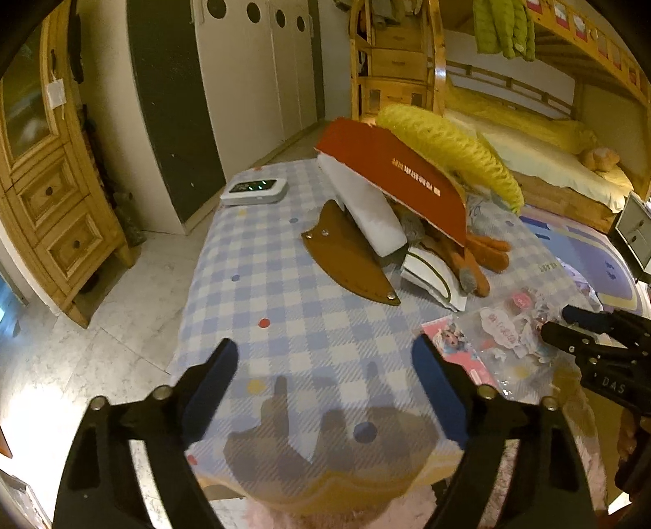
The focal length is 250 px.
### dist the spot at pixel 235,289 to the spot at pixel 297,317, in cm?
7.0 cm

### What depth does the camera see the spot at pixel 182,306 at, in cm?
75.2 cm

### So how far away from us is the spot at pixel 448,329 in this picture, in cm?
17.5 cm

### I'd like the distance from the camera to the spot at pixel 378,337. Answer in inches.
7.1 in

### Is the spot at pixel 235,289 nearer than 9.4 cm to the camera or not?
no

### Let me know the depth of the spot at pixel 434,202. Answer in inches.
7.5 in

